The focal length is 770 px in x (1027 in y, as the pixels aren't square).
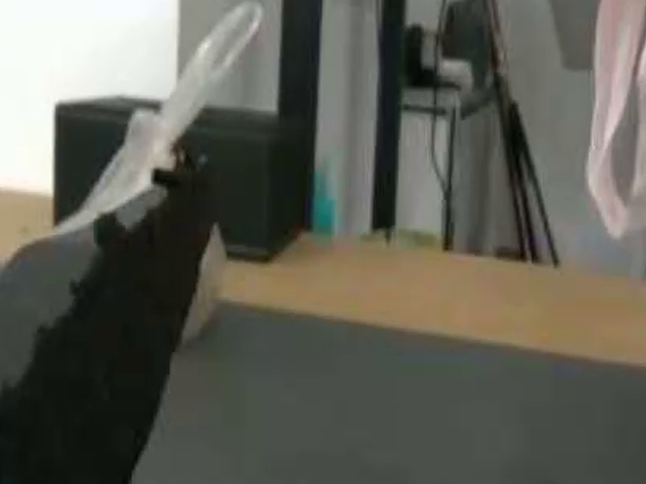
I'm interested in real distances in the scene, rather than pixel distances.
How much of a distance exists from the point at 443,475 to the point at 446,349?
0.156m

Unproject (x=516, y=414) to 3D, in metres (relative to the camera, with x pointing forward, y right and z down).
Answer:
(0.462, 0.118, 0.079)

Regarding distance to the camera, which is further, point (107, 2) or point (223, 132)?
point (107, 2)

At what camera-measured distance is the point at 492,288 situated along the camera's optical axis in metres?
0.696

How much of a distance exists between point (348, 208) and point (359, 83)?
0.639ft

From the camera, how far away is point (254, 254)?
2.423 feet

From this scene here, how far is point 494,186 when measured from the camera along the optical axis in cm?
295.1

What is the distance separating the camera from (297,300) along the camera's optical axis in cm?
64.5

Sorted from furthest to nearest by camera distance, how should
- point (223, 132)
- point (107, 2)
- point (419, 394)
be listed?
point (107, 2) → point (223, 132) → point (419, 394)

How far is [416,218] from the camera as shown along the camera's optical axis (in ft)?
6.320

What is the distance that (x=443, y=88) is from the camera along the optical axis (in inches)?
82.44

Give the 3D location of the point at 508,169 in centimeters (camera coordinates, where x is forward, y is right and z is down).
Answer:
(278.3, 68.7, -20.1)

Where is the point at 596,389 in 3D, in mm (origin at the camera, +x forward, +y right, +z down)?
(497, 182, 75)

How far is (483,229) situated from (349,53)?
1.437m

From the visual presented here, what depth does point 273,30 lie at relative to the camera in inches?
44.45

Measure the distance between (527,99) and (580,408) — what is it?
260.5cm

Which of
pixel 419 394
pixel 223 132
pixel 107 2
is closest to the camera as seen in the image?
pixel 419 394

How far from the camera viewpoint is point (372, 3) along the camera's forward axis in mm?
1615

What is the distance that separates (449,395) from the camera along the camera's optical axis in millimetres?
484

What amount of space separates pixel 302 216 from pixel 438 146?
3.630ft

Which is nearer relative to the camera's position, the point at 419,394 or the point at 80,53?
the point at 419,394

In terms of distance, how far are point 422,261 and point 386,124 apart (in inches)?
30.09
